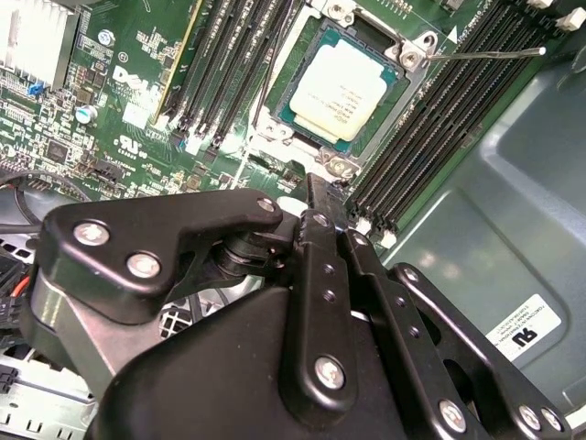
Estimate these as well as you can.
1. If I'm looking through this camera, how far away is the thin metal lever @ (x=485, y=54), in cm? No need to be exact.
15cm.
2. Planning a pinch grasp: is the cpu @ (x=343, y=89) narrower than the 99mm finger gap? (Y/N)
Y.
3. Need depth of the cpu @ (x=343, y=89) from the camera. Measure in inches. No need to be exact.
8in.
